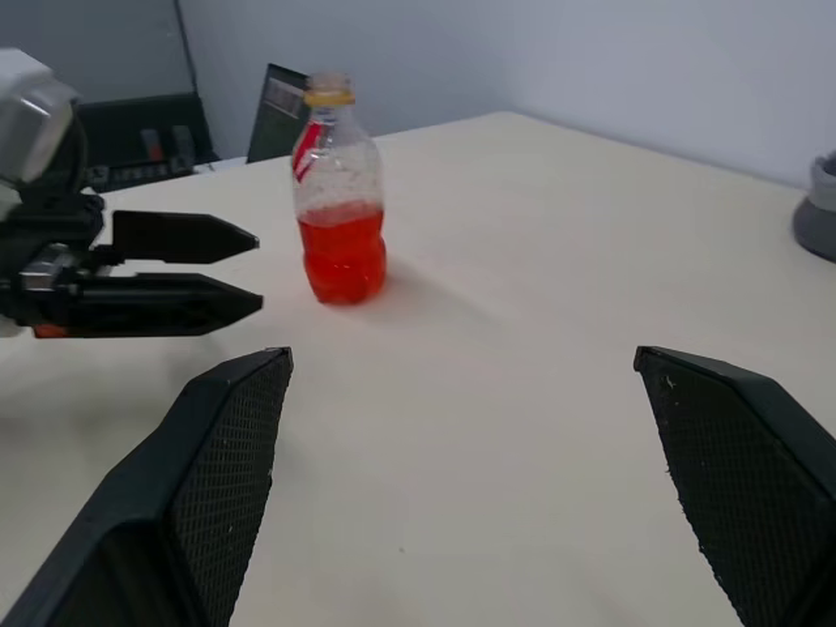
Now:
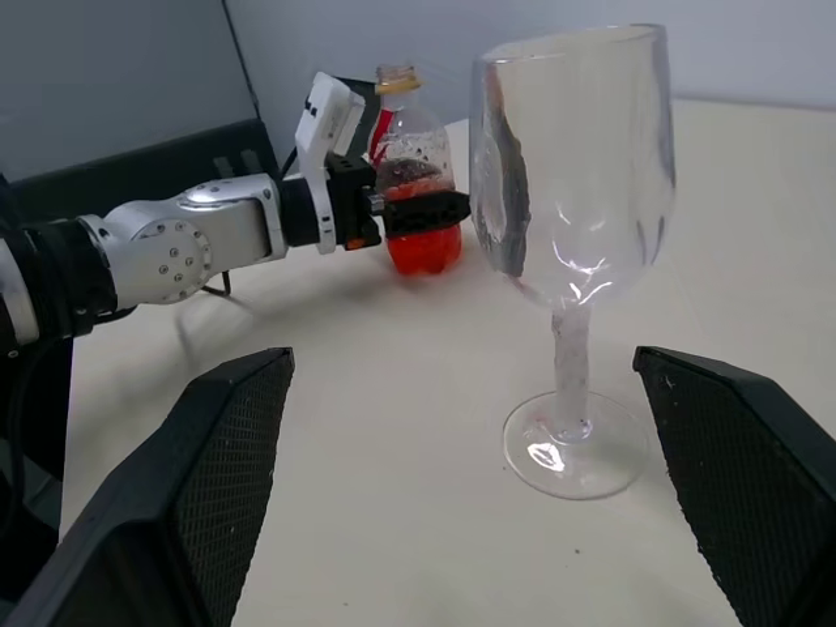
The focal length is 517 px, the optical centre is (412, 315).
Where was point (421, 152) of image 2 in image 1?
[349, 172]
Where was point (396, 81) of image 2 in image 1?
[328, 94]
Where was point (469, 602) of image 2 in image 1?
out of view
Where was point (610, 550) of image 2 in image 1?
out of view
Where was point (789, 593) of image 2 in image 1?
on the gripper
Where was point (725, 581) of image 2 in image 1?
on the gripper
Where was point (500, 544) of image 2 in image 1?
out of view
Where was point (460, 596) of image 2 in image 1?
out of view
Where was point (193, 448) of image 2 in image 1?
on the gripper
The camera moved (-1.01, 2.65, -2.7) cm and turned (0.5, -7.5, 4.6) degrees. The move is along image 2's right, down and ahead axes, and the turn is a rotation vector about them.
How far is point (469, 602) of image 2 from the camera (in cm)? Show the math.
Same point in image 1: out of view, so can't triangulate
Depth by eye ≈ 20.4 cm
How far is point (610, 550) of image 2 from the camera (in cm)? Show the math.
Same point in image 1: out of view, so can't triangulate
Depth by eye ≈ 21.1 cm
